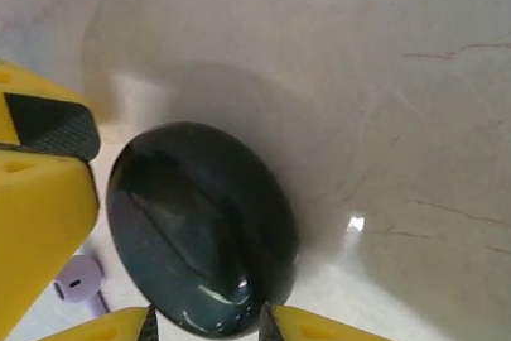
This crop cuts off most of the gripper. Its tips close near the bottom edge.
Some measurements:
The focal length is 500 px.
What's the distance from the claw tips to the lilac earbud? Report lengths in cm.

8.6 cm

